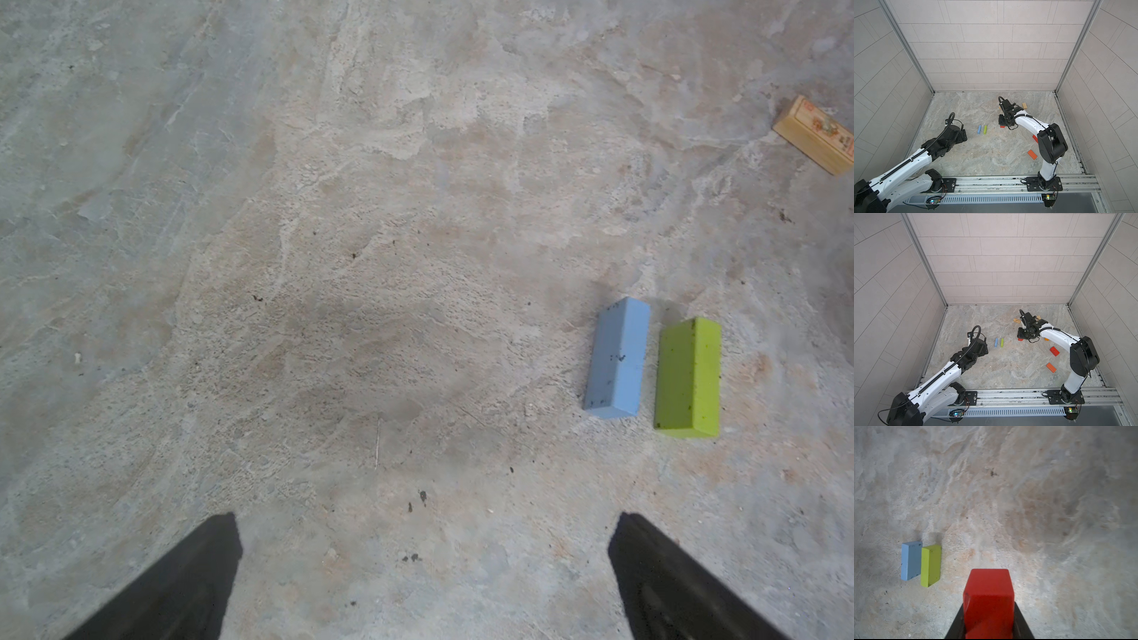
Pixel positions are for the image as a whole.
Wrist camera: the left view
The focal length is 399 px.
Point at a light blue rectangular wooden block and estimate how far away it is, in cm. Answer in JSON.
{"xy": [619, 357], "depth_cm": 21.6}
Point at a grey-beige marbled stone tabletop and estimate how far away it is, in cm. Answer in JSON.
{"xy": [306, 172], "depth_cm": 25.1}
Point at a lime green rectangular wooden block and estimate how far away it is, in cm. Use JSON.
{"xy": [686, 377], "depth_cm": 22.2}
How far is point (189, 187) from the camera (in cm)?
23.7
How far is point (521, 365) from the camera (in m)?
0.236
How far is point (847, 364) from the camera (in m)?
0.270
